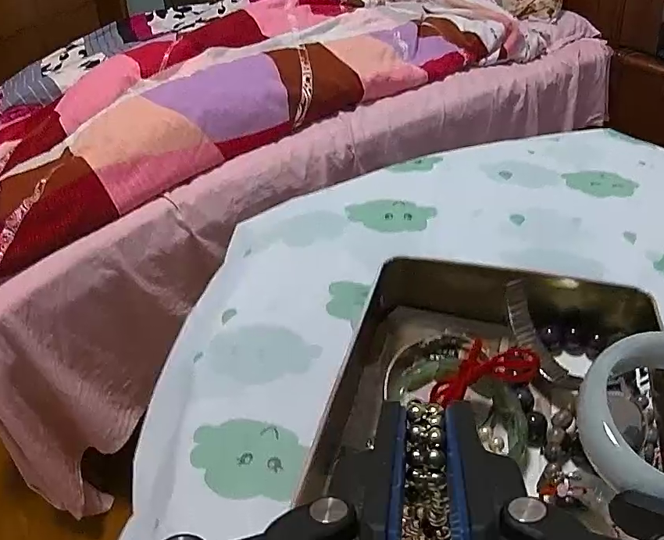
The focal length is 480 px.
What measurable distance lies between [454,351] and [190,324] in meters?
0.177

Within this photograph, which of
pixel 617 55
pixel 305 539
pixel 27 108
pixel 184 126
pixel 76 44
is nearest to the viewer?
pixel 305 539

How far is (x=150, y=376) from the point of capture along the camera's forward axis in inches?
30.96

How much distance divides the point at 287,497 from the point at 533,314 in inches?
6.31

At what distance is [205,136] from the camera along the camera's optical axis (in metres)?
0.785

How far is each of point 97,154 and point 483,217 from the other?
2.131 feet

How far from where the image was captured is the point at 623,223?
32.4cm

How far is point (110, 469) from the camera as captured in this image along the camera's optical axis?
837 millimetres

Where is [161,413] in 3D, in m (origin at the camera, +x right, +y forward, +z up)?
(-0.105, 0.267, -0.083)

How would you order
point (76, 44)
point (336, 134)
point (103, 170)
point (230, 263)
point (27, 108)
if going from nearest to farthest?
point (230, 263)
point (103, 170)
point (336, 134)
point (27, 108)
point (76, 44)

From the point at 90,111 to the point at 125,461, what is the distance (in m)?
0.692

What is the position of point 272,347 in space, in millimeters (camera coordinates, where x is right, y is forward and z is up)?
(-34, 266, -43)

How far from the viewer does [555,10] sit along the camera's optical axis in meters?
1.381

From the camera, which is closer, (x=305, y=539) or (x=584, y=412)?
(x=305, y=539)

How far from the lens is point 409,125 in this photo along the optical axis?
96.0 centimetres

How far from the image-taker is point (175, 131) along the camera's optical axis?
76.1 centimetres

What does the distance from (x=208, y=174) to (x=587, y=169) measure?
0.600 m

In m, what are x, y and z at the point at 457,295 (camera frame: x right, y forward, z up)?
(0.068, 0.257, -0.014)

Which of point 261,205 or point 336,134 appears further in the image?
point 336,134

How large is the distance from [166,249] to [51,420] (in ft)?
1.165

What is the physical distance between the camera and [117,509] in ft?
2.716

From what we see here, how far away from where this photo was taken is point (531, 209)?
34.8 centimetres

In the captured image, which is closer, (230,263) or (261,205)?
(230,263)
